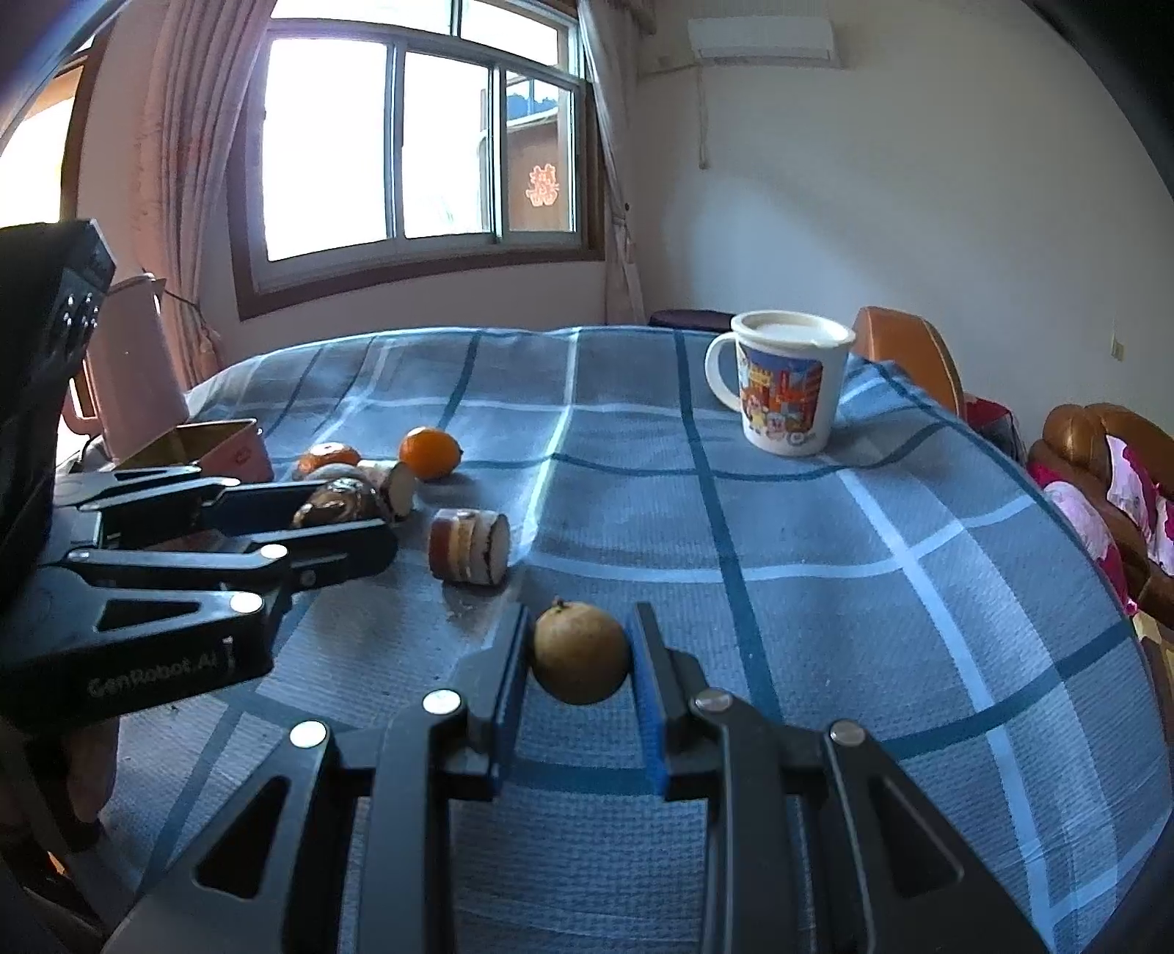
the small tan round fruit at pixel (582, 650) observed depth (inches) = 4.0
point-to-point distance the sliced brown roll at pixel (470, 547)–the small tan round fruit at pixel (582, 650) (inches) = 4.0
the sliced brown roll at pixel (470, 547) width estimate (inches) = 1.5
